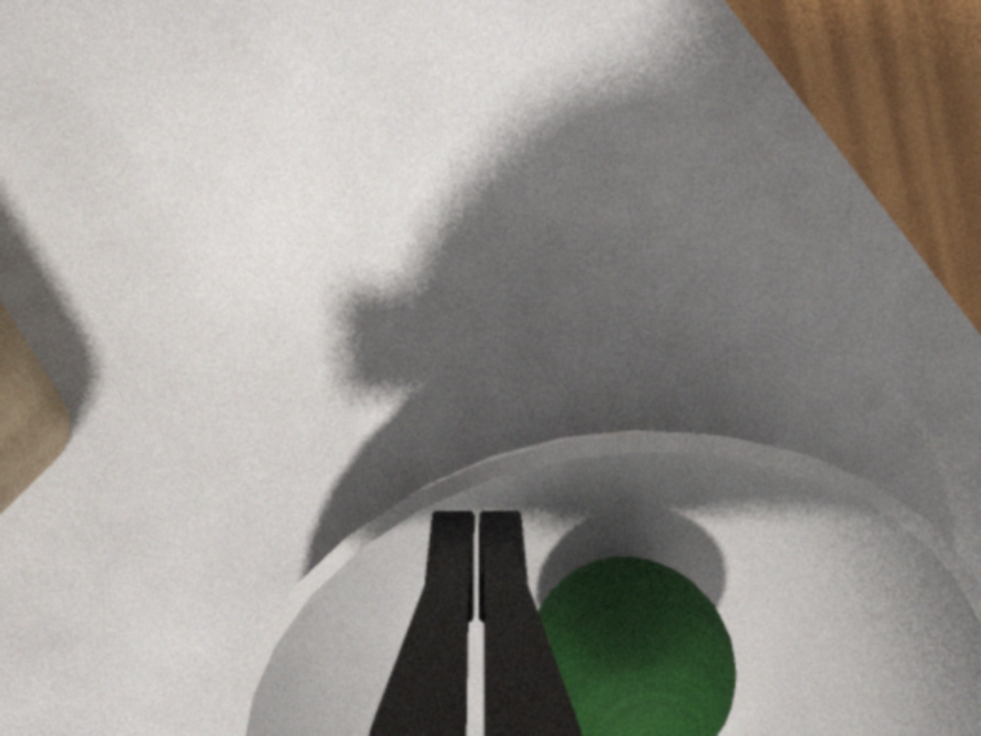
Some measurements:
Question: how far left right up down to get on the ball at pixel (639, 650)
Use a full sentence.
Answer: The in-plane displacement between the gripper axis and the ball at pixel (639, 650) amounts to 2.8 centimetres right and 2.1 centimetres down.

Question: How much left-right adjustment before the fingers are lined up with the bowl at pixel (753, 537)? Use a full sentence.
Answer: Measured left/right from the fingertips, the bowl at pixel (753, 537) sits 5.7 centimetres right.

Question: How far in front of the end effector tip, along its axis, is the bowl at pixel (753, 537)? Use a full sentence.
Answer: Ignoring sideways offset, the bowl at pixel (753, 537) is ahead of the fingertips along the approach axis by 2.5 centimetres.

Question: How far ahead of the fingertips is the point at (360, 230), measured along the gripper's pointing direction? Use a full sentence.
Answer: The remaining forward travel before the fingers are even with the point at (360, 230) is 3.1 centimetres.

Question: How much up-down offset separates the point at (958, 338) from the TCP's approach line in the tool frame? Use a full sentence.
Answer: In the gripper frame, the point at (958, 338)'s up/down displacement from the approach line is 2.2 centimetres up.

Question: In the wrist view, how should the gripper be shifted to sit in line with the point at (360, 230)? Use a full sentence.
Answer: Lining the jaws up with the point at (360, 230) requires a translation of 2.1 centimetres left and 4.5 centimetres up.

